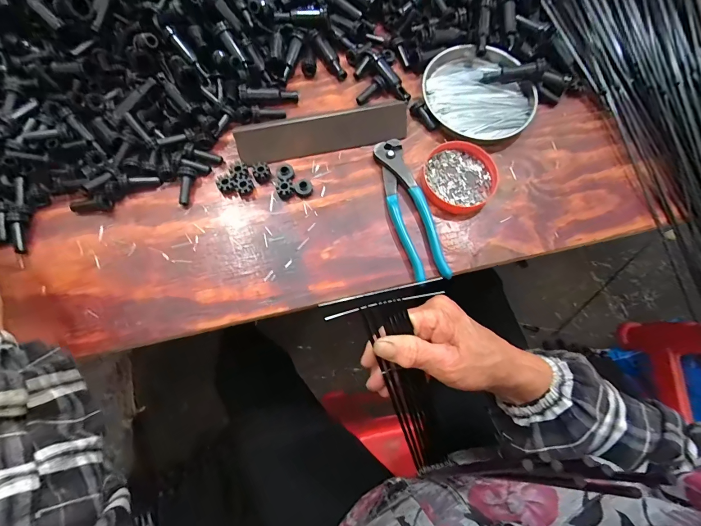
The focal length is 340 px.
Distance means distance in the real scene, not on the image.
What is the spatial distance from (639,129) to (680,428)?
333mm

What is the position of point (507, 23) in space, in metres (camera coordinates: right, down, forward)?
(0.202, -0.309, 0.441)

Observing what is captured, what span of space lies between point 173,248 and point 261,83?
22.2cm

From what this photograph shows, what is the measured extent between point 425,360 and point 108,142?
0.384m

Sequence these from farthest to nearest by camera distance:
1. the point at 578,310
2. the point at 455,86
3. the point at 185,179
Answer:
the point at 578,310 → the point at 455,86 → the point at 185,179

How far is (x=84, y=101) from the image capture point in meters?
0.369

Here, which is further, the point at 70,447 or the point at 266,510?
the point at 266,510

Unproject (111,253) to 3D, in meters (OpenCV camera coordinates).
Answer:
(-0.241, -0.009, 0.345)

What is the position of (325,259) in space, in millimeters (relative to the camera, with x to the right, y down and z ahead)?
(-26, -3, 351)

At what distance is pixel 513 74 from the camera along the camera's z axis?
1.392 ft

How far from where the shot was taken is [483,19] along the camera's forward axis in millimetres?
428

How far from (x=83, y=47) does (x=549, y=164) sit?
1.793ft

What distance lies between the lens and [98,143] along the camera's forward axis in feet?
1.218

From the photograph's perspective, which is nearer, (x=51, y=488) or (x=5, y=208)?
(x=51, y=488)

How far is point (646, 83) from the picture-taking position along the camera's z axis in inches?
16.71

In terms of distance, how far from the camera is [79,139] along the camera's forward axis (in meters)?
0.366

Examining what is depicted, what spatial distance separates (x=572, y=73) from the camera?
422 millimetres

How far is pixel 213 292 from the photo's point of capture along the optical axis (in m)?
0.337

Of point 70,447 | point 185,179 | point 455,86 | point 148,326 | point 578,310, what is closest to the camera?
point 70,447

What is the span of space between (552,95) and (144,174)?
1.600 feet

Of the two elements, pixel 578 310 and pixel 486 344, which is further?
pixel 578 310

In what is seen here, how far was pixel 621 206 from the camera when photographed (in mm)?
388

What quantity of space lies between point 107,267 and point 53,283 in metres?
0.051
